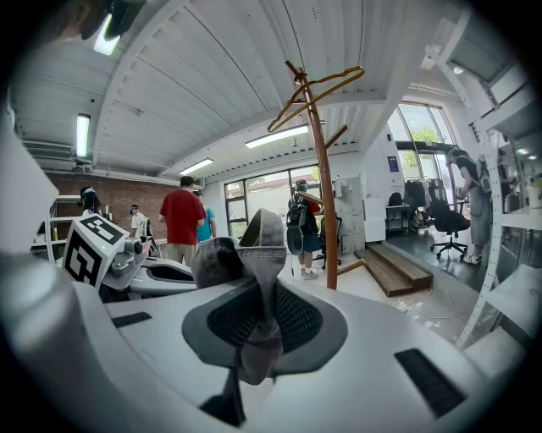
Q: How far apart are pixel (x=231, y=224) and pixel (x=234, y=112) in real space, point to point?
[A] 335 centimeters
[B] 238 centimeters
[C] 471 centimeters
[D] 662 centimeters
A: [A] 335 centimeters
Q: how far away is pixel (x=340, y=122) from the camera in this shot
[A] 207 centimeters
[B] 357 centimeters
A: [A] 207 centimeters
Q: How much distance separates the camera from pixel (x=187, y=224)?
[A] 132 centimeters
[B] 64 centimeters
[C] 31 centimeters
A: [A] 132 centimeters
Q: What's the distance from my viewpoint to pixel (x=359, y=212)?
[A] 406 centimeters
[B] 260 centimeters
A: [B] 260 centimeters
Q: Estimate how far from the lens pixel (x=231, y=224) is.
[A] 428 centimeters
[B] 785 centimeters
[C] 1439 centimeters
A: [A] 428 centimeters
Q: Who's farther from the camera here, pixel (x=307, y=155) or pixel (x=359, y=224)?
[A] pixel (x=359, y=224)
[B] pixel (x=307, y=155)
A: [B] pixel (x=307, y=155)
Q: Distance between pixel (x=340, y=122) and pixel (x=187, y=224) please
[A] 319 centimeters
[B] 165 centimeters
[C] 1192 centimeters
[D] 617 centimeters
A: [A] 319 centimeters
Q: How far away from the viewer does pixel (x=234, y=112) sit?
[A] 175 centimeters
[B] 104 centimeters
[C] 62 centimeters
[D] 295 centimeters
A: [A] 175 centimeters
